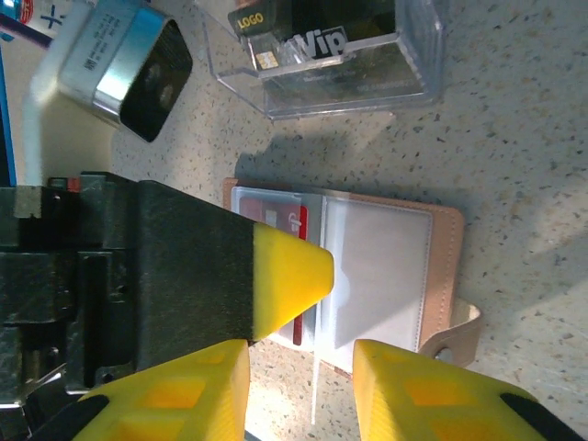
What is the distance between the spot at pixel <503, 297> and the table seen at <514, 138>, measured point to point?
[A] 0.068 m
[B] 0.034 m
A
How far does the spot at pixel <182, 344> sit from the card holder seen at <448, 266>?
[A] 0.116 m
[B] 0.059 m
A
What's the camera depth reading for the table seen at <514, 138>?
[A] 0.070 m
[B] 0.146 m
B
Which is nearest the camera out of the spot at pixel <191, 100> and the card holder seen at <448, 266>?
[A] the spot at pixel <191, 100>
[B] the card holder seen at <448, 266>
B
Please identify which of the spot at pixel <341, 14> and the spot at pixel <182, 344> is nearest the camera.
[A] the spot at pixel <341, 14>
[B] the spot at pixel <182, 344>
B
